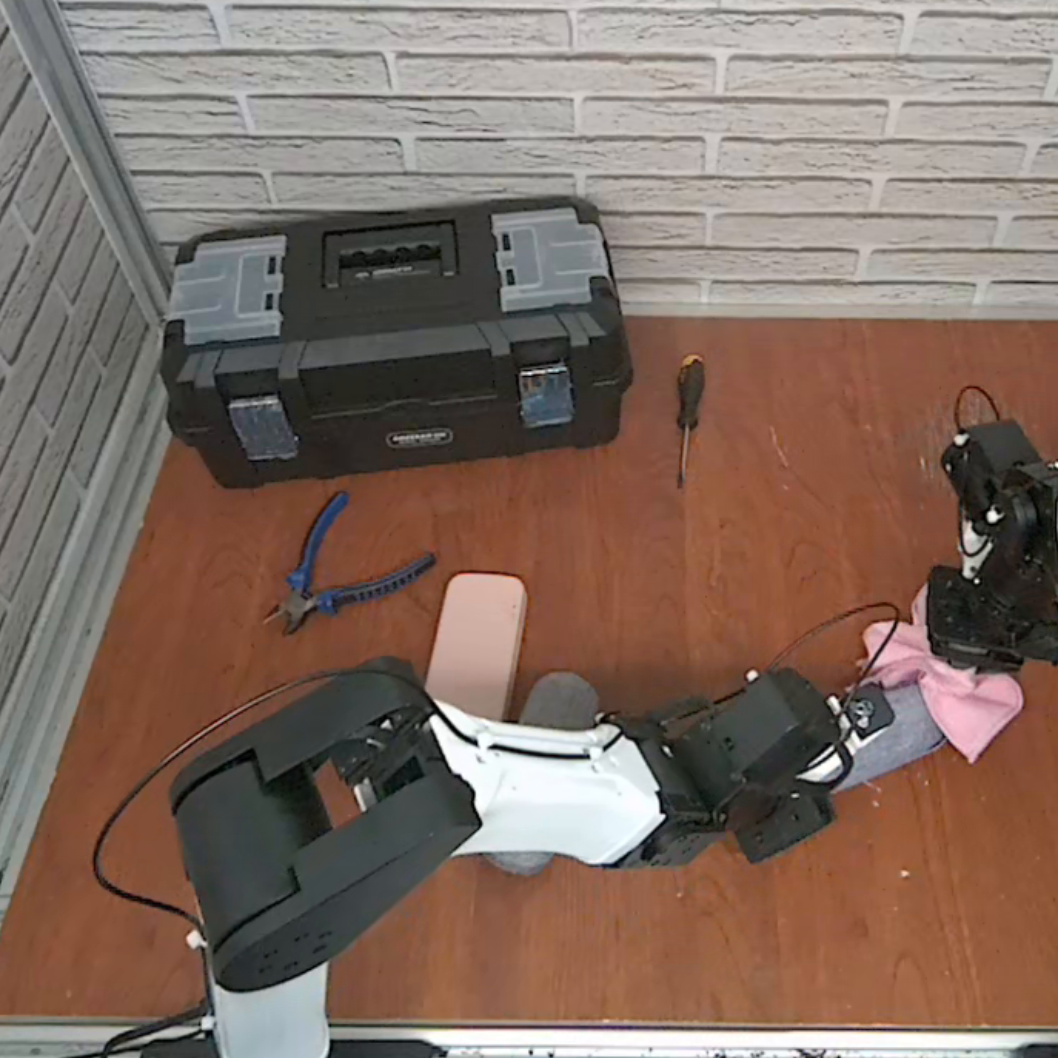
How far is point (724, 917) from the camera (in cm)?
83.9
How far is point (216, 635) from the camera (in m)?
0.99
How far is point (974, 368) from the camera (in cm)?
119.0
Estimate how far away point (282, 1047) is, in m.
0.61
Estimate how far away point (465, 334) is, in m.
0.97
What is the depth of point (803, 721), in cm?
68.3
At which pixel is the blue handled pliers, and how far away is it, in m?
(301, 602), 0.983 m
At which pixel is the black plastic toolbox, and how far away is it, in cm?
(487, 330), 97.1 cm
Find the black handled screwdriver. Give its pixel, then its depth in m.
(690, 374), 1.149 m
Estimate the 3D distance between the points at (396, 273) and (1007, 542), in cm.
58.5
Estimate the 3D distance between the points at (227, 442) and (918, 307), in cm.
75.4
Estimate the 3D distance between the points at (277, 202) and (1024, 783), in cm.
90.5
